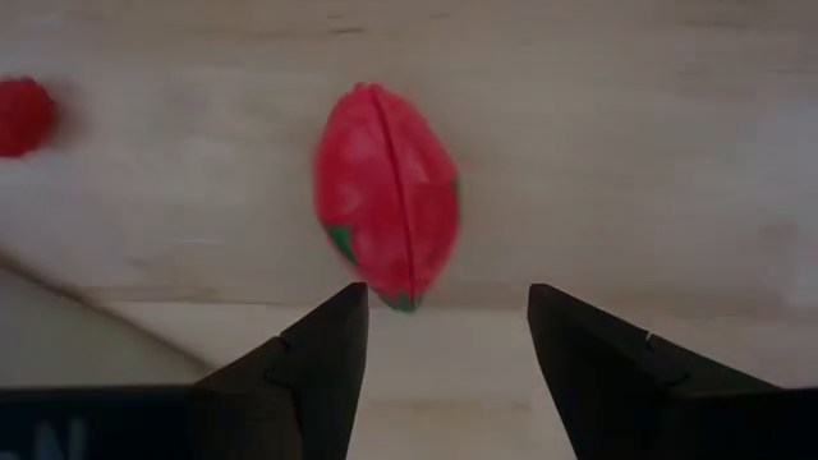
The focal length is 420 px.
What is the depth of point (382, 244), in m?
0.126
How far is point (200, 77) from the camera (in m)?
0.148
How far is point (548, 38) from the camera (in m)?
0.155
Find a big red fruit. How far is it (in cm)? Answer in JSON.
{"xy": [386, 192], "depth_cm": 11.9}
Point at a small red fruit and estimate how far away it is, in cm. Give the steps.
Position in the image: (23, 115)
Edge pixels: (30, 78), (30, 152)
Size in pixels = 152 - 78 = 74 px
Actual size ≈ 2.5 cm
Distance from the camera = focal length · actual size / size in pixels = 420 · 2.5 / 74 = 14.2 cm
